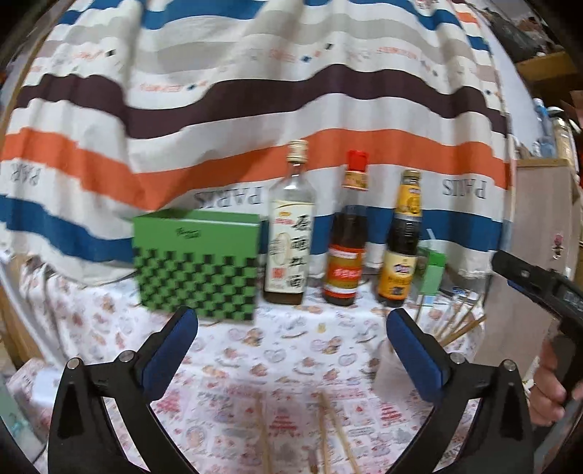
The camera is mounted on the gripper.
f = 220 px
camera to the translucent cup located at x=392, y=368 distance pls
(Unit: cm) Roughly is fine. 29 centimeters
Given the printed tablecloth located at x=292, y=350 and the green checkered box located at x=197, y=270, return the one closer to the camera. The green checkered box
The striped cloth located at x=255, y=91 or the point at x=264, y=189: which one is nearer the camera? The striped cloth located at x=255, y=91
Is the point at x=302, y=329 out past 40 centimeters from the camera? No
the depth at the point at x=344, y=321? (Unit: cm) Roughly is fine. 34 centimeters
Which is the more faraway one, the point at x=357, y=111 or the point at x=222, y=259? The point at x=357, y=111
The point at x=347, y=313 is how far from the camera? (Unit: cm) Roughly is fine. 34 centimeters
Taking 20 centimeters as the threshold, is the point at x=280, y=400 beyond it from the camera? Yes
